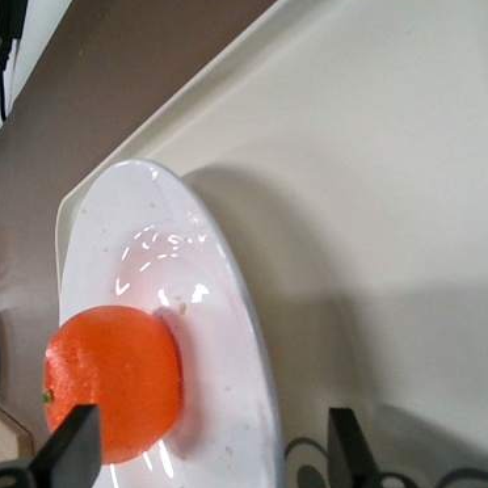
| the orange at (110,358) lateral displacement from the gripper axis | 50 millimeters left |
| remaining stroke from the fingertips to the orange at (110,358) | 62 millimeters |
